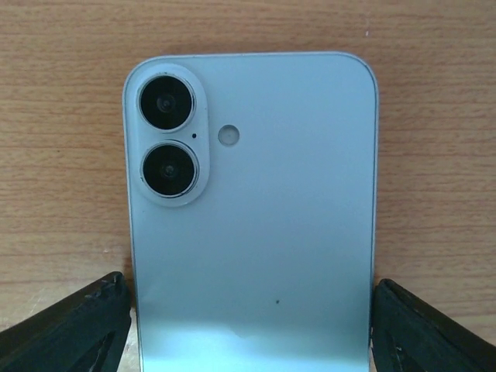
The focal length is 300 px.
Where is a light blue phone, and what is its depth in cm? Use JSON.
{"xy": [252, 224], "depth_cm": 8.8}
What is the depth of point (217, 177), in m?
0.086
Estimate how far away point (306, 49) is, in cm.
8.9
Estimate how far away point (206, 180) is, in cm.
8.5
